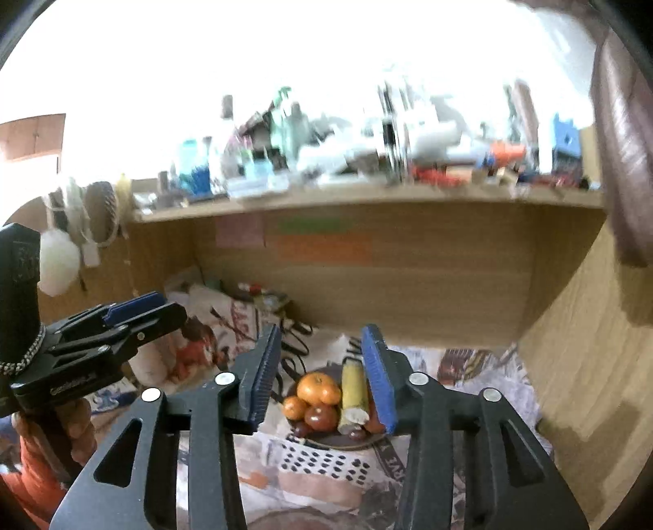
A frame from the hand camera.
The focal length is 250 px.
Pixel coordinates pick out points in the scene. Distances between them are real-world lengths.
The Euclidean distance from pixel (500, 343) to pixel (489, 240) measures 214 millimetres.
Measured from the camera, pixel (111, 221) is 349 millimetres away.
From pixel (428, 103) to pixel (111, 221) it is 590 millimetres.
